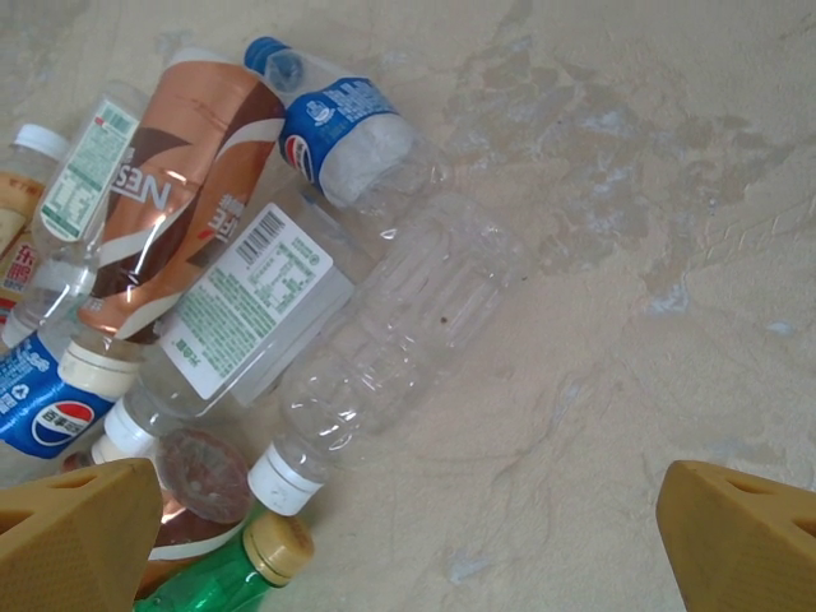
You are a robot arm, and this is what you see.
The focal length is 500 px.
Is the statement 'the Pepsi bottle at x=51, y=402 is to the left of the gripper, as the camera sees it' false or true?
True
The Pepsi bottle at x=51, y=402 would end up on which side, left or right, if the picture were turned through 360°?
Left
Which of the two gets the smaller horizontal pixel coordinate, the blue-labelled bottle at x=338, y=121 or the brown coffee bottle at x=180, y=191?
The brown coffee bottle
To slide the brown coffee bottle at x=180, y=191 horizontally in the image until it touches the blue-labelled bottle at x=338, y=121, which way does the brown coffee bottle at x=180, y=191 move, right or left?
Right
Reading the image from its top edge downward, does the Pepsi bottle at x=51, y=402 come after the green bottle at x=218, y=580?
No
